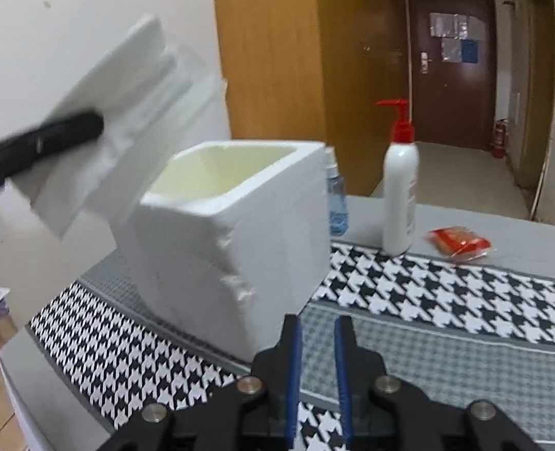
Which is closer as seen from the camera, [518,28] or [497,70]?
[518,28]

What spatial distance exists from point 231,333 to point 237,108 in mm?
1575

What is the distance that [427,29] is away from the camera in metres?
2.78

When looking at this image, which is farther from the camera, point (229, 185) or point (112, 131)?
point (229, 185)

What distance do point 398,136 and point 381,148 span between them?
2262mm

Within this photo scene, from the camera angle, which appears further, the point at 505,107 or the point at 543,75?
the point at 505,107

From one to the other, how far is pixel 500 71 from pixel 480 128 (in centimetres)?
76.5

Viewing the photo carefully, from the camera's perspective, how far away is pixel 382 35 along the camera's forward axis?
6.751 ft

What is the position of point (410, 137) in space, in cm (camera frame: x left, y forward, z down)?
(-15.4, 33.7, -10.6)

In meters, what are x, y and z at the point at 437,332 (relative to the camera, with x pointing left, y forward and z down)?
(-0.158, 0.272, 0.107)

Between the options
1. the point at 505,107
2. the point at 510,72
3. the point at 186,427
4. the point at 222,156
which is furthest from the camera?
the point at 505,107

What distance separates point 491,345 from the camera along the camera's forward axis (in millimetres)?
239

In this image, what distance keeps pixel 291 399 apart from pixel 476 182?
9.380 ft

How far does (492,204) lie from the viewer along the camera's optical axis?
1958 millimetres

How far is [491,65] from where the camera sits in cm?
258.4

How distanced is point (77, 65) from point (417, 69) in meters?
3.45

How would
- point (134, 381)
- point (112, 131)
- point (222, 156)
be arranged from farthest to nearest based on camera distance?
1. point (222, 156)
2. point (134, 381)
3. point (112, 131)

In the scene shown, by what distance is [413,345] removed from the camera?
0.27 metres

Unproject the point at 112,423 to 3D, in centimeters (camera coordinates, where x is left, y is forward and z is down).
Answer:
(16.5, 22.6, 18.3)

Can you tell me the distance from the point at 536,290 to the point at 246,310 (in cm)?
34.1

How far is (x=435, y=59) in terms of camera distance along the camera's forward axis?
115.02 inches

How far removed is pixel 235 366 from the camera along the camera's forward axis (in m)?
0.28

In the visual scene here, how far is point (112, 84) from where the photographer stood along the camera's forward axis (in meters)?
0.14
